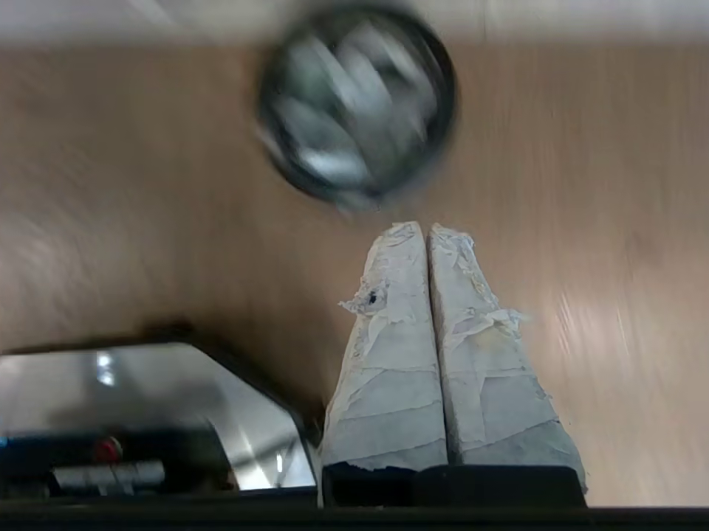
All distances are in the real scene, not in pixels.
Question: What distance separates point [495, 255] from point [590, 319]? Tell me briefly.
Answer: Best guess: 209 mm.

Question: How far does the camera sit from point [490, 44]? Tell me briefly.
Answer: Looks like 800 mm.

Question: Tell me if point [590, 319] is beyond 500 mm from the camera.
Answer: yes

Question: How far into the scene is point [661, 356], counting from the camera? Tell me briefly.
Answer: Close to 812 mm.

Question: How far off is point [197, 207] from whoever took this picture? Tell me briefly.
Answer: It's about 825 mm away.

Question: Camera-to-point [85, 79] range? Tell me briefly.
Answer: Approximately 841 mm.

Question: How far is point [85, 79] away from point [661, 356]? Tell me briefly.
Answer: About 1121 mm apart.

